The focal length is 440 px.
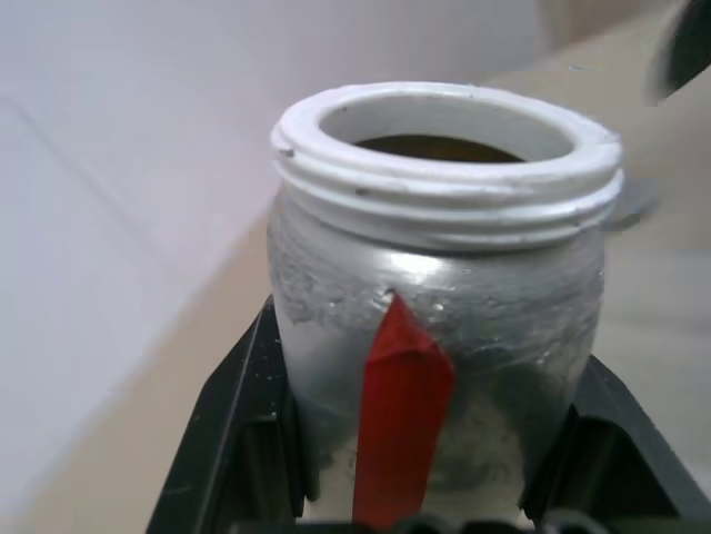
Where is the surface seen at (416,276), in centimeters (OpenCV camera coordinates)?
(0.7, 0.1, 5.2)

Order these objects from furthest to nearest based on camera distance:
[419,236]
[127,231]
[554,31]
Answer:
[554,31]
[127,231]
[419,236]

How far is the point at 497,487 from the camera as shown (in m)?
0.06

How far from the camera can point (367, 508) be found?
2.44 inches

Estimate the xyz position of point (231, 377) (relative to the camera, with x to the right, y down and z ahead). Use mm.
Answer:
(-18, 16, 63)

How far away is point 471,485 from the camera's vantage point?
0.197ft

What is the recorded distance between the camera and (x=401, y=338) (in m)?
0.05

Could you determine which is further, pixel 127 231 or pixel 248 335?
pixel 127 231

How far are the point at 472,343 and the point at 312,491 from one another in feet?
0.12

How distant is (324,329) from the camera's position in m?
0.06

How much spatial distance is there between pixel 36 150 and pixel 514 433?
1.889ft

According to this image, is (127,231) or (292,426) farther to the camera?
(127,231)

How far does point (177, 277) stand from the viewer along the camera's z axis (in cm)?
56.9

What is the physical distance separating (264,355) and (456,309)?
0.101 feet

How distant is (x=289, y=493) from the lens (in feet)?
0.21

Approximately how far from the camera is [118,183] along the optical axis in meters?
0.53

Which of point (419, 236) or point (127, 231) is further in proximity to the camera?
point (127, 231)

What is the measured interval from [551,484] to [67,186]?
567 millimetres

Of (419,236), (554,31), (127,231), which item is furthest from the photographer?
(554,31)

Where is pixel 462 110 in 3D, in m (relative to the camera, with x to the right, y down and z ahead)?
(0.016, -0.024, 0.065)

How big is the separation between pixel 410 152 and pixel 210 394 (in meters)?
0.05

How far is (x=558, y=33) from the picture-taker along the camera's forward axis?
2.614 ft

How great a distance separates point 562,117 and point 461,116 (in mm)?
14
